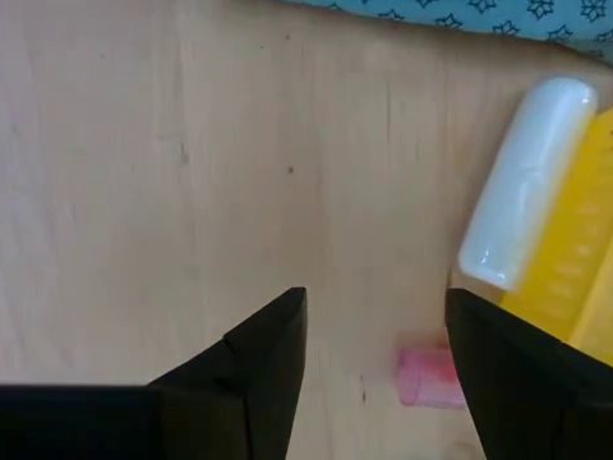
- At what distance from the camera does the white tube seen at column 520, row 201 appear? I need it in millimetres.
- Roughly 169 mm.
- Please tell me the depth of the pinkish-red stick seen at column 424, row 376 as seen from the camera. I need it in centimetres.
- It's roughly 18.4 cm from the lens.
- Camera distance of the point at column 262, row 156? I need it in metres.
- Roughly 0.167 m from the viewpoint.
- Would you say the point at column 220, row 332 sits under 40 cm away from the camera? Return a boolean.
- True
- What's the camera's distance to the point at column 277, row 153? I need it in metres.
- It's 0.168 m away.
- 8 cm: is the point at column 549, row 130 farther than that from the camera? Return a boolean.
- True
